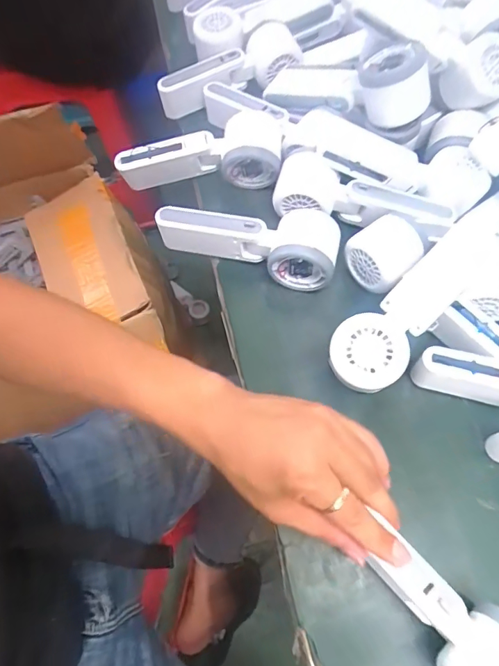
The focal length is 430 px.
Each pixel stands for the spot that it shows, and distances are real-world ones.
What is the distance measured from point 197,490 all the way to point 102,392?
0.292m

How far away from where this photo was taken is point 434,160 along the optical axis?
16.31 inches

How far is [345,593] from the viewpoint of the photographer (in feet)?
1.021

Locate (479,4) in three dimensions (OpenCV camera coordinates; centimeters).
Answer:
(23.3, -33.3, 44.0)

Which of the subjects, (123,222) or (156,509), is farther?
(123,222)

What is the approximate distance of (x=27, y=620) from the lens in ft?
1.223

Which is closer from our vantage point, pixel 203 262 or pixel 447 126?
pixel 447 126

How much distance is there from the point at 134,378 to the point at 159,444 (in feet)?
0.633

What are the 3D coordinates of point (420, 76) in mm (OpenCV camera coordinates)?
(150, -225, 381)

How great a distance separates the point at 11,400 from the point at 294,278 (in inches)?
18.43

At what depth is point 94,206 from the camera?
68.7 centimetres

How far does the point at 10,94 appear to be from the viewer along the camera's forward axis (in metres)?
0.845

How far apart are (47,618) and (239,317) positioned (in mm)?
320

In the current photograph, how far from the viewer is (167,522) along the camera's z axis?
53.8 cm

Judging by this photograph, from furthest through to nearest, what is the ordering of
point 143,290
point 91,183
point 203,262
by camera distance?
1. point 203,262
2. point 91,183
3. point 143,290

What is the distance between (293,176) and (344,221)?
67 millimetres

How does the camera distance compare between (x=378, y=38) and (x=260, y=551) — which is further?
(x=260, y=551)

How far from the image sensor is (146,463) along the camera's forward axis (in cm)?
49.0

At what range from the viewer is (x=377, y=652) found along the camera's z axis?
29.4 cm

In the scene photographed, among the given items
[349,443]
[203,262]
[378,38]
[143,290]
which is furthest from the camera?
[203,262]

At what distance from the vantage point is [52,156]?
2.270ft

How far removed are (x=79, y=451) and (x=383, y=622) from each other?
1.144 ft

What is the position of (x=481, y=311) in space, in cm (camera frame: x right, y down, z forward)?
(20.2, -1.9, 37.8)
